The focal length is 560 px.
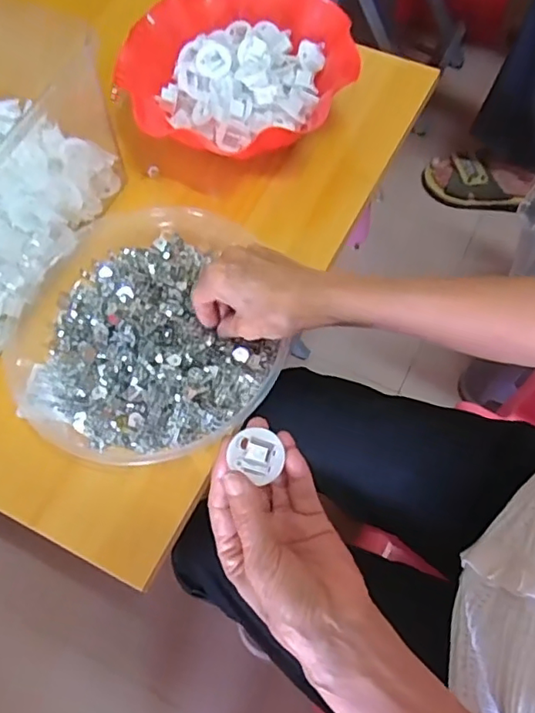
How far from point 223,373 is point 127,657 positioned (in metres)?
0.666

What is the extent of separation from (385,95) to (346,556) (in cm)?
50.5

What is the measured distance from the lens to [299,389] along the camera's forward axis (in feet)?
1.748

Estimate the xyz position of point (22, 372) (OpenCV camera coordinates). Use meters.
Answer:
(-0.212, 0.017, 0.512)

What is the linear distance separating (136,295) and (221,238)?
0.093 metres

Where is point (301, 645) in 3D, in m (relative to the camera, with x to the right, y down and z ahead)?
(0.019, 0.155, 0.288)

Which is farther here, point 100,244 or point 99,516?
point 100,244

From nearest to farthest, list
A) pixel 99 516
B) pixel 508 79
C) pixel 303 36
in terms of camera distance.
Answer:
pixel 99 516 < pixel 303 36 < pixel 508 79

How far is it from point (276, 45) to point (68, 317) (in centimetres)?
35.8

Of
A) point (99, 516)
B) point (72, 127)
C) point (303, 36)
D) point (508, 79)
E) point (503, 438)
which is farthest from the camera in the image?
point (508, 79)

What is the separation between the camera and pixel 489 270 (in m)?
1.077

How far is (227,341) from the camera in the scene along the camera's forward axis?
48.4 centimetres

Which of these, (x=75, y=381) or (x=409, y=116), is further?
(x=409, y=116)

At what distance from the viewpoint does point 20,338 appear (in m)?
0.522

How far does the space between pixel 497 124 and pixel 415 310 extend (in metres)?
0.756

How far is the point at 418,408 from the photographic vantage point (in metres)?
0.549

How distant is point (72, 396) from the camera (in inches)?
19.14

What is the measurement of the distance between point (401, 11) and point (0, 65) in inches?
37.30

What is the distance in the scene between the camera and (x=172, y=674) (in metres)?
0.887

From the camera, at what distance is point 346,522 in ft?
1.960

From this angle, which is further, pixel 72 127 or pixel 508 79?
pixel 508 79

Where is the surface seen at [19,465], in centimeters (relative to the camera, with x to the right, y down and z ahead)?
(-20.3, 9.2, 47.8)

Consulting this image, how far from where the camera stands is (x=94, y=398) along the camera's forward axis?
479 mm
